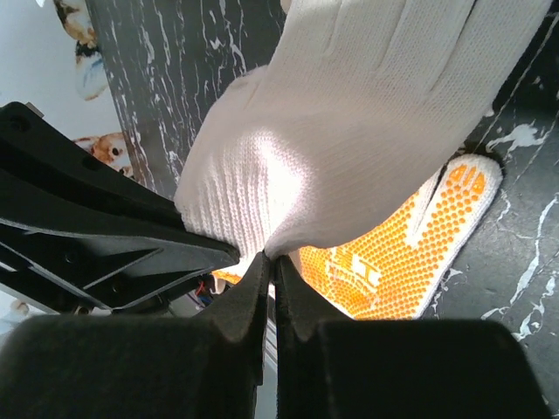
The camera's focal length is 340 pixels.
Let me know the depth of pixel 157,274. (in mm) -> 182 mm.
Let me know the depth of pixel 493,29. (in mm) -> 130 mm.
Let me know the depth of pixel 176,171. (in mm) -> 492 mm.
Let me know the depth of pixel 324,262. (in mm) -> 275 mm.
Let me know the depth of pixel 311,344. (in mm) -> 36 mm.
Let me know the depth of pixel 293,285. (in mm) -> 101 mm.
